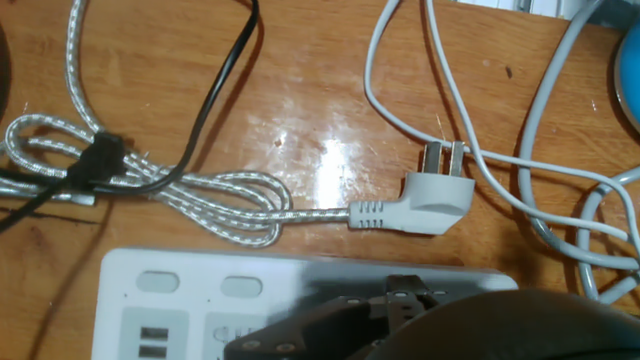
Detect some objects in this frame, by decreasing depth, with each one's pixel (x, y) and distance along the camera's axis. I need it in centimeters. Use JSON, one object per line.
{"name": "white cable", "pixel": [261, 227], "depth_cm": 25.5}
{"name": "white cable", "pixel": [619, 289], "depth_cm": 25.0}
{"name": "gray cable", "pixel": [582, 253], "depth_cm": 23.9}
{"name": "white power plug", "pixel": [431, 202], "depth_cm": 23.4}
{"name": "black cable", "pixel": [28, 178], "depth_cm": 23.3}
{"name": "white power strip", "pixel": [152, 304], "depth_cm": 22.9}
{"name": "black cable", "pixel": [27, 209], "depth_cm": 19.0}

